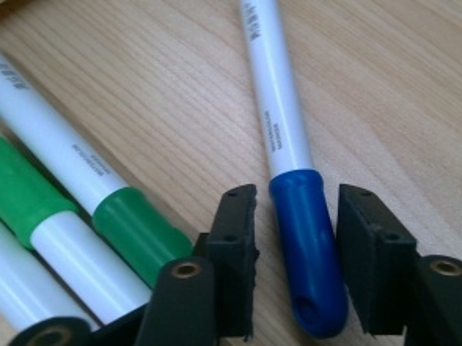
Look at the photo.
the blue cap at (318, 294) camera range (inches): 3
